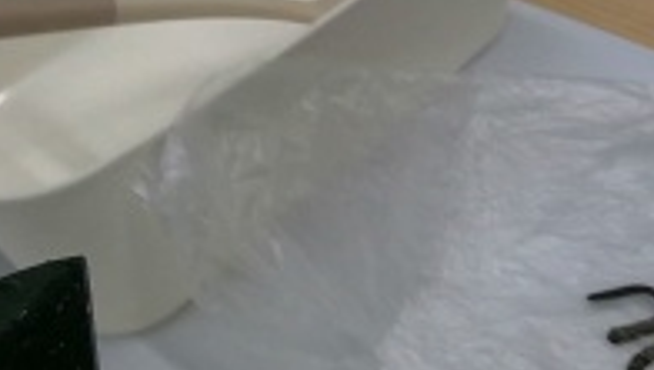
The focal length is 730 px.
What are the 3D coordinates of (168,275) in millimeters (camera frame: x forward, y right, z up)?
(262, -57, -33)

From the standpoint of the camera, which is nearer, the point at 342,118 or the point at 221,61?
the point at 342,118

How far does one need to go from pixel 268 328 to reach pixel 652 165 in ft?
0.56

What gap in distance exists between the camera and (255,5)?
334mm

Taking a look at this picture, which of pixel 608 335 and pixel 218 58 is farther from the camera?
pixel 218 58

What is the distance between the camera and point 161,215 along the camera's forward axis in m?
0.23

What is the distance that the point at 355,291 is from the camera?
0.914ft

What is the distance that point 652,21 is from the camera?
15.44 inches

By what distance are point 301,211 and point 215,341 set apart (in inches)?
2.41

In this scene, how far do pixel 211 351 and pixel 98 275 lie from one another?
0.06 m

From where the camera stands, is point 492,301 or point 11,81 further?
point 11,81

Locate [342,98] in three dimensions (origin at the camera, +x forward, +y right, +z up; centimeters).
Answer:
(27.1, 0.6, 3.2)

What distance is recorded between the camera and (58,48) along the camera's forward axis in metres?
0.40

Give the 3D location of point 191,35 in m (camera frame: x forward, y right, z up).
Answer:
(0.398, -0.073, 0.081)

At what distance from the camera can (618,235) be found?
279mm

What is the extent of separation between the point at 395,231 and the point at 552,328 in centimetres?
7.3

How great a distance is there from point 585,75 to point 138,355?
23.6 cm

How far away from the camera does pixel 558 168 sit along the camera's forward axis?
305mm

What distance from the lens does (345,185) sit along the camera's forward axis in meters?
0.30

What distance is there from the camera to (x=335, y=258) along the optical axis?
0.29 m
